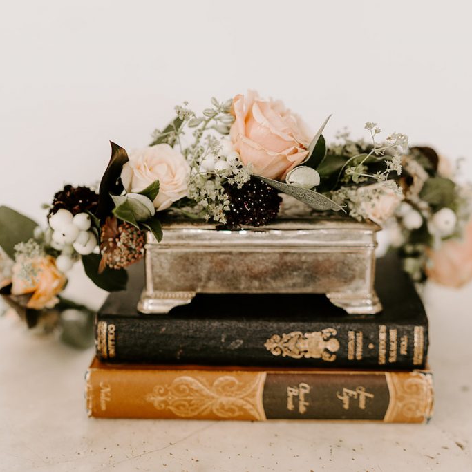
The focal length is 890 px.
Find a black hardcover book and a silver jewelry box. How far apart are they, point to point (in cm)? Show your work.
Black hardcover book: pixel (270, 328), depth: about 49.9 cm
Silver jewelry box: pixel (263, 262), depth: about 50.4 cm
Gap across the image: about 3.7 cm
Depth gap = 50.4 - 49.9 = 0.5 cm
Total distance = sqrt(gap across the image^2 + depth gap^2) = sqrt(3.7^2 + 0.5^2) = 3.7 cm
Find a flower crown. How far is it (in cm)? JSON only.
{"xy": [247, 194], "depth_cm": 47.9}
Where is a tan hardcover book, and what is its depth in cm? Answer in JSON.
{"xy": [258, 392], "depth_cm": 50.1}
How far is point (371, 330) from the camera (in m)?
0.498
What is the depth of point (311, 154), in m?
0.481
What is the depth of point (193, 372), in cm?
50.1
